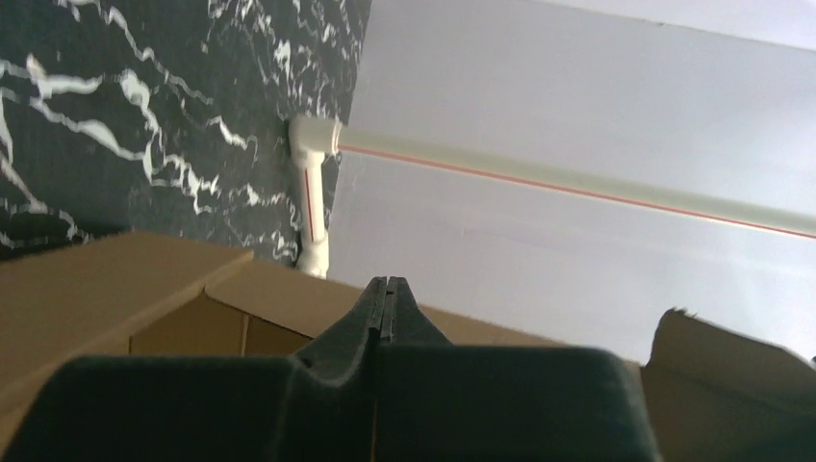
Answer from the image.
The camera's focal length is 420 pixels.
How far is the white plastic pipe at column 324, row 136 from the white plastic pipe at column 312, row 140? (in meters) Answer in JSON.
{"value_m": 0.012}
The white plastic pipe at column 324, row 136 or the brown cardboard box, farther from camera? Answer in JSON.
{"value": "white plastic pipe"}
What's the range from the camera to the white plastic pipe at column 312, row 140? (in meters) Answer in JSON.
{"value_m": 0.397}
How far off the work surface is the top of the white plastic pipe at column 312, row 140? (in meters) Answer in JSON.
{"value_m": 0.044}
